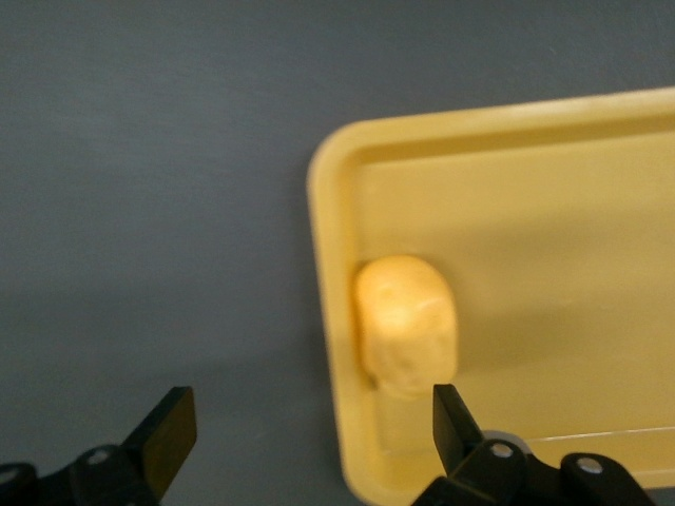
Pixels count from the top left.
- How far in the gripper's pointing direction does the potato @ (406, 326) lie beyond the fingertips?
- Looks like 71 millimeters.
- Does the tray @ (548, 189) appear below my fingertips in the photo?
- No.
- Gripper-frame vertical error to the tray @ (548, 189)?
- It's 97 millimeters up.
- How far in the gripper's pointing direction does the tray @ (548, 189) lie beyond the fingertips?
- Looks like 107 millimeters.
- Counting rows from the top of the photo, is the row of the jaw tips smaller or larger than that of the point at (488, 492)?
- The row number is smaller for the jaw tips.
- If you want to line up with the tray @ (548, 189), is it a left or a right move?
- Right for the tray @ (548, 189).
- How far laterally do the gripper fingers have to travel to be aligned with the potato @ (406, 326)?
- About 48 millimeters to the right, I think.
